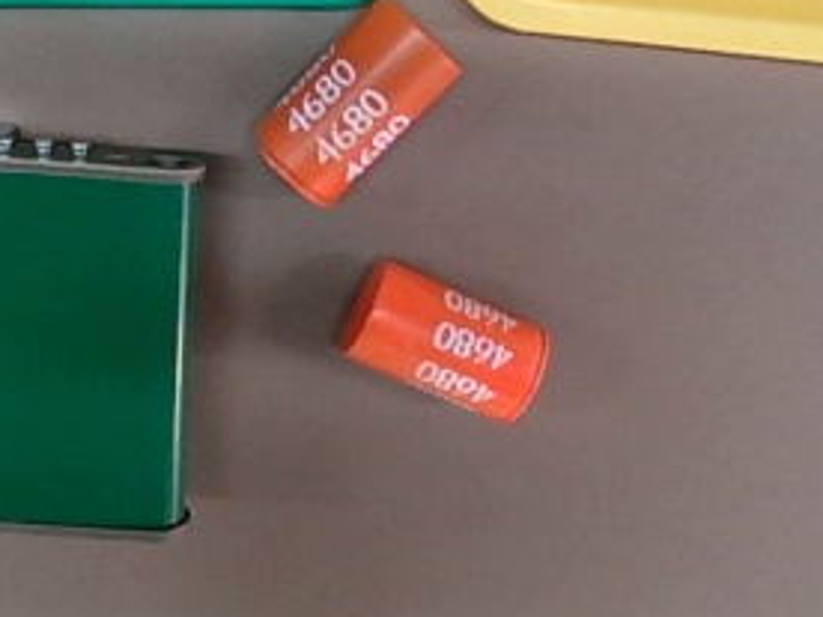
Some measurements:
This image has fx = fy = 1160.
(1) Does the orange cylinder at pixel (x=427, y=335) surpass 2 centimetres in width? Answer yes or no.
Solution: yes
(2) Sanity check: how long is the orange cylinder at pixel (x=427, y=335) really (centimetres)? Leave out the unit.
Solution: 8.6
